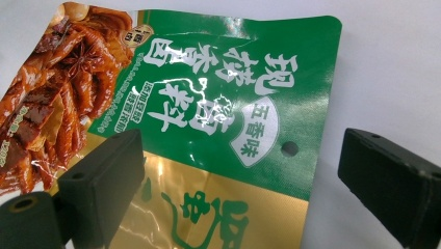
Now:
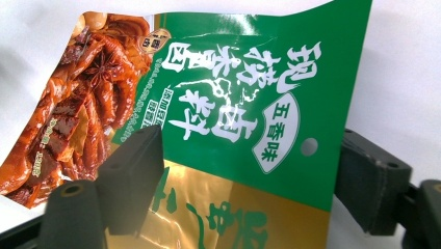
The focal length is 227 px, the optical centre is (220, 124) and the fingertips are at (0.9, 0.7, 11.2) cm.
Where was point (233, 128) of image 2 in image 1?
[210, 121]
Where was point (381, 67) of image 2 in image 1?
[344, 74]
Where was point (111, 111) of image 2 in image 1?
[89, 101]
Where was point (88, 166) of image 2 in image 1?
[61, 155]
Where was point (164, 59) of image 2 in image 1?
[146, 54]
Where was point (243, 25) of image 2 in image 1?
[224, 27]
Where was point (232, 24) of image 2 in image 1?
[214, 25]
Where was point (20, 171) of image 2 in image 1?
out of view
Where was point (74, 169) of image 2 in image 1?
[45, 159]
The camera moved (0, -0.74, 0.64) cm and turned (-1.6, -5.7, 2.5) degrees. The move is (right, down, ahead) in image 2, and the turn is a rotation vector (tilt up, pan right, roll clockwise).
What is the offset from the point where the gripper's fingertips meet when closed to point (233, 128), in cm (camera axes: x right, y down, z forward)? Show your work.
Match in image 1: (210, 121)
Lens distortion: small, but the point shifts too little to triangulate reliably
Depth ≈ 12.6 cm
Right of the camera = (x - centre x) × depth / focal length = (233 - 220) × 12.6 / 227 = 0.7 cm
Down from the camera = (y - centre y) × depth / focal length = (128 - 124) × 12.6 / 227 = 0.2 cm
Offset = (right, down, depth) - fingertips = (0.7, 0.2, 12.6) - (0.9, 0.7, 11.2) = (-0.2, -0.5, 1.4) cm
Between the fingers? maybe
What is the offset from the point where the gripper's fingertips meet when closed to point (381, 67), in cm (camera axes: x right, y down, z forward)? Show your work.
Match in image 1: (344, 74)
Lens distortion: small
Corrected for the turn = (344, 74) rotated by (1.6, 5.7, -2.5) degrees = (373, 58)
Disparity in y = 58 - 67 = -9 px, too small to triangulate
Depth ≈ 12.1 cm
Right of the camera = (x - centre x) × depth / focal length = (381 - 220) × 12.1 / 227 = 8.6 cm
Down from the camera = (y - centre y) × depth / focal length = (67 - 124) × 12.1 / 227 = -3.0 cm
Offset = (right, down, depth) - fingertips = (8.6, -3.0, 12.1) - (0.9, 0.7, 11.2) = (7.7, -3.7, 0.9) cm
Between the fingers? no
